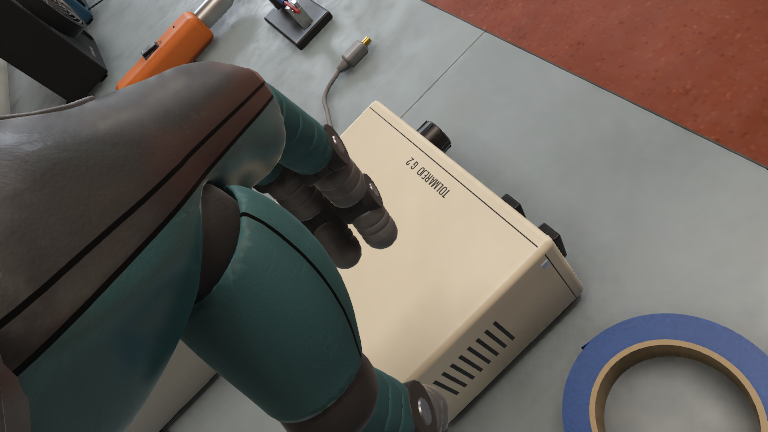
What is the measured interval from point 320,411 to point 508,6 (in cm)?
187.3

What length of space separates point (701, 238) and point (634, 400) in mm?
109

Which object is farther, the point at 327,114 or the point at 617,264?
the point at 327,114

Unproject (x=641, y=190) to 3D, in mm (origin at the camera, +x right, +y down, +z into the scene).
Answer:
(177, -18, 368)

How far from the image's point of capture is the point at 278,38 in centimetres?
72.6

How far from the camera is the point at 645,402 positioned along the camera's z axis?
309 mm

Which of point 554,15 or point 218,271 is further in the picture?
point 554,15

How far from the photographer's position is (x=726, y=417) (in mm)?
287

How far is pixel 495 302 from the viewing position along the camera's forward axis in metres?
0.297

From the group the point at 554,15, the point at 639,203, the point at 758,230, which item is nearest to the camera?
the point at 758,230

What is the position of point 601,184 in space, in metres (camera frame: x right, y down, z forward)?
(0.157, -0.023, 0.385)

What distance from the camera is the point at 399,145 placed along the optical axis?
15.26 inches

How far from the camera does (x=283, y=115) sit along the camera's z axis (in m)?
0.146

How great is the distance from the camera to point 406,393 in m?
0.136

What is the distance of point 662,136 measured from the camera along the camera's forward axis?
37.8cm

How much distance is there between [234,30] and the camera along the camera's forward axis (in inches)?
31.75

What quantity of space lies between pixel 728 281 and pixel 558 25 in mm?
1481

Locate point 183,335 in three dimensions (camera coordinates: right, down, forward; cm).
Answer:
(-3.4, 2.0, 9.1)

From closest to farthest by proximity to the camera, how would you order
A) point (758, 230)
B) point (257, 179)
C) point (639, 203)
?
point (257, 179), point (758, 230), point (639, 203)

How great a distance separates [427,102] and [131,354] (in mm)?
475

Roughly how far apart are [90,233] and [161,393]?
45.9cm

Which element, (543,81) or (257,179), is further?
(543,81)

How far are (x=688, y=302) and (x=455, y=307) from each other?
0.470 ft
